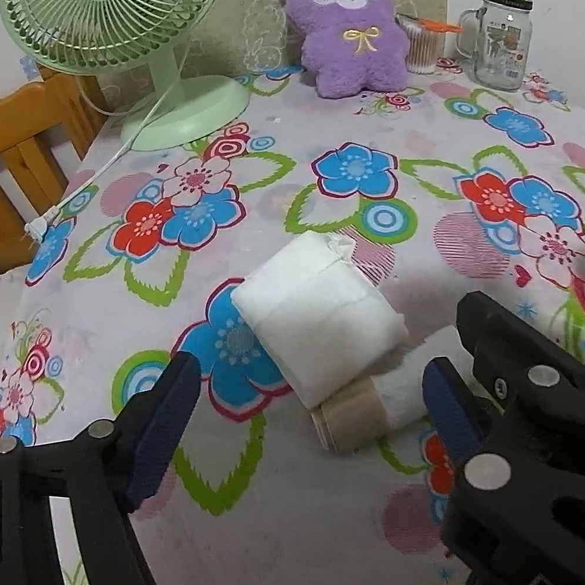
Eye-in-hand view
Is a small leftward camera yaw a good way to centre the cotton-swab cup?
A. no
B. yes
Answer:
A. no
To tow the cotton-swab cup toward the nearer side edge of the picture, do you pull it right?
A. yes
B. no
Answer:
A. yes
